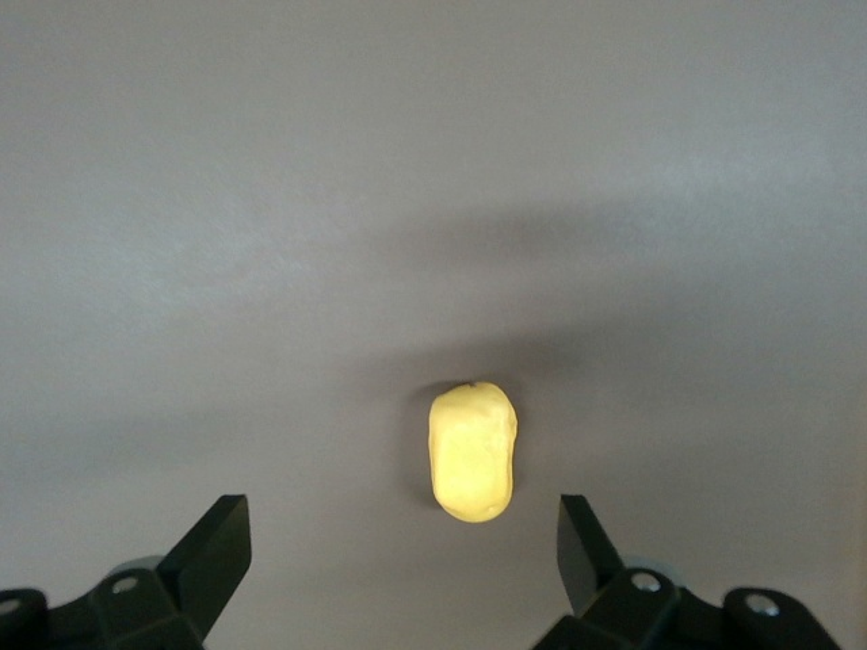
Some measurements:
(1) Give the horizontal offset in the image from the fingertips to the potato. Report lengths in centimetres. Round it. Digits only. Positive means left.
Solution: -3
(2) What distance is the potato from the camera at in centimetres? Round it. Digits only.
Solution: 30
